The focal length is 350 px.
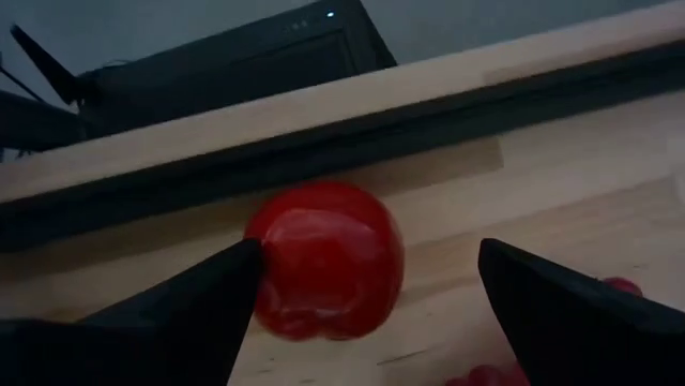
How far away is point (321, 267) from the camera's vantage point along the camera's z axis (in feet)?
0.331

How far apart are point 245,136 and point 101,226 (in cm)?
7.7

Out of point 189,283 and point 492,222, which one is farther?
point 492,222

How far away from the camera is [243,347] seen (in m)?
0.158

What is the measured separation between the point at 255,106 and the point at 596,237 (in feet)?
0.544

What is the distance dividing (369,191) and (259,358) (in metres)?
0.092

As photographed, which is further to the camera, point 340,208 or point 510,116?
point 510,116

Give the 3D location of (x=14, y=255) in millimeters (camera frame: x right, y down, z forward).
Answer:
(-149, 27, 155)

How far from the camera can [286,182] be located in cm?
15.1

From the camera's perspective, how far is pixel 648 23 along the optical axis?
14.6 cm

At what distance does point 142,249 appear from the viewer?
156 millimetres

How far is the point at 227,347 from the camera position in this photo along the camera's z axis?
8.2cm

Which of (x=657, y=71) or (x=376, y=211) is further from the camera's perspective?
(x=657, y=71)

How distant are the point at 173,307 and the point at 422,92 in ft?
0.395

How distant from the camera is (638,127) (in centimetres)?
16.3

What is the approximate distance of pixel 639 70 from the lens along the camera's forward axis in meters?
0.151

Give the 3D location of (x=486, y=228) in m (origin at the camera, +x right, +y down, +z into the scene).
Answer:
(0.065, 0.015, 0.160)
